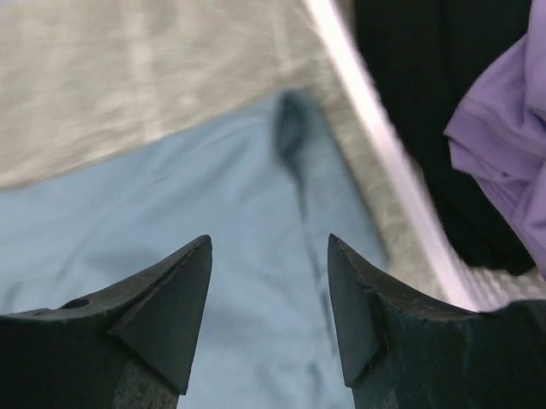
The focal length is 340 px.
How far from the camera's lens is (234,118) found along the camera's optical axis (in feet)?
0.827

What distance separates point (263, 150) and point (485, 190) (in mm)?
149

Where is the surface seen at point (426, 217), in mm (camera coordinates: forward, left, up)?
(156, -69, -7)

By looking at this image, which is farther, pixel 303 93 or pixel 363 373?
pixel 303 93

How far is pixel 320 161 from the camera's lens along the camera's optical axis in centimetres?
24.7

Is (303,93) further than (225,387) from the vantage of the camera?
No

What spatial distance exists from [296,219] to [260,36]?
0.445 feet

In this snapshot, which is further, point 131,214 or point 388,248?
point 131,214

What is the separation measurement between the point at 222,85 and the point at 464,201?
0.185 metres

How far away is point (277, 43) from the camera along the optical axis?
237mm

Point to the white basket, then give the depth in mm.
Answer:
(388,145), 153 mm

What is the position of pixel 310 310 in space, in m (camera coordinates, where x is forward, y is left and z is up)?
(0.270, -0.025, -0.087)

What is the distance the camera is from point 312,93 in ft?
0.784

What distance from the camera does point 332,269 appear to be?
130 millimetres

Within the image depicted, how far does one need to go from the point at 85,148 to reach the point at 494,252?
317 millimetres

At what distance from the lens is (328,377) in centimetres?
27.8

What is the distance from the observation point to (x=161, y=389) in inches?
3.52

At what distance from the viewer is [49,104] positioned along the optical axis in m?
0.278
